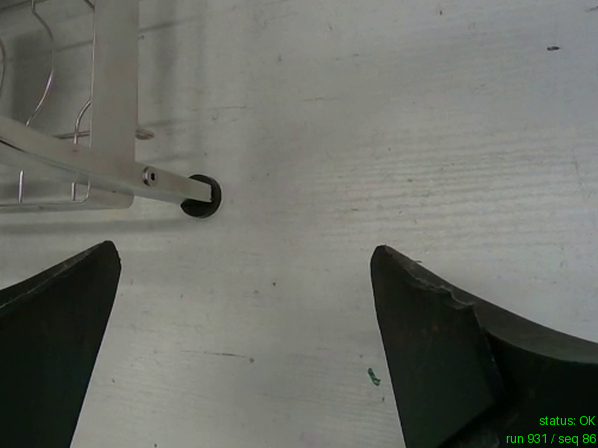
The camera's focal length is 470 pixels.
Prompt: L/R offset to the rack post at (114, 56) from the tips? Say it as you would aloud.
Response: sixty millimetres to the left

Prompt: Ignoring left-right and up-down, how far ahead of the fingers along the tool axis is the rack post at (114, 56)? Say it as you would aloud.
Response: one hundred millimetres

